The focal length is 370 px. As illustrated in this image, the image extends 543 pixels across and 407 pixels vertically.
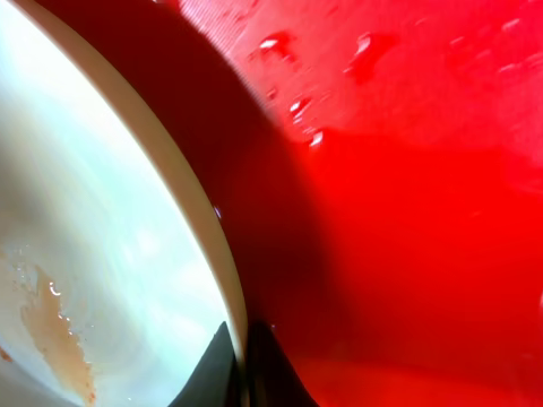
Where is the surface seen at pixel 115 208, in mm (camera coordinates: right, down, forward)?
(-42, 1, 97)

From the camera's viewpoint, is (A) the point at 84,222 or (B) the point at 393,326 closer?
(B) the point at 393,326

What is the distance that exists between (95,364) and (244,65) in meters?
0.121

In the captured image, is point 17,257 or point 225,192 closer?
point 225,192

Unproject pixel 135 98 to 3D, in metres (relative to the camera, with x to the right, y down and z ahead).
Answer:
(-0.031, -0.024, 0.080)

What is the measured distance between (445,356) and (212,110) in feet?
0.238

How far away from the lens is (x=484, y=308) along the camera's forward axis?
0.243 ft

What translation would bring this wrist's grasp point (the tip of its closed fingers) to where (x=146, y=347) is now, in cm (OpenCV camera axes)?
(-3.3, 1.2, 2.1)

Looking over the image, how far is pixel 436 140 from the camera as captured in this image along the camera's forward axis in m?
0.065

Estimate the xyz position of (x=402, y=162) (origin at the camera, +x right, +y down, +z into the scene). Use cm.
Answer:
(2.3, -0.7, 6.8)

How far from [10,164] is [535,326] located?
0.451ft

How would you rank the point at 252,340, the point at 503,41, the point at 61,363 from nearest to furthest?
the point at 503,41, the point at 252,340, the point at 61,363

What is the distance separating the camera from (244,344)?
8.2 centimetres

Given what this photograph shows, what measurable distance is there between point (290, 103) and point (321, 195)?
0.019 metres

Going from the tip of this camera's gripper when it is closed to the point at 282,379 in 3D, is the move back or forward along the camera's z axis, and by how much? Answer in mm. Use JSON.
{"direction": "back", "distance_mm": 31}

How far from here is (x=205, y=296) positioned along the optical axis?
0.096m

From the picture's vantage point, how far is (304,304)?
3.48 inches

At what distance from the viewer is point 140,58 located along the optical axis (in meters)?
0.077

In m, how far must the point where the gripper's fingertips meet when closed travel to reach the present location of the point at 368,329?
0.031

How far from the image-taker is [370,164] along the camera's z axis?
70 mm

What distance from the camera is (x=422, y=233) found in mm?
72

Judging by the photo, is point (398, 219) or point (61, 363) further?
point (61, 363)

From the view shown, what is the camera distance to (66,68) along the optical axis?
0.265 ft

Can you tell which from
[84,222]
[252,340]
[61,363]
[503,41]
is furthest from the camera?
[61,363]

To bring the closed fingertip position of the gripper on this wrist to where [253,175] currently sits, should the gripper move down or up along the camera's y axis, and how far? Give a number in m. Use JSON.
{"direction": "up", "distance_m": 0.040}

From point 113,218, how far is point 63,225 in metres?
0.023
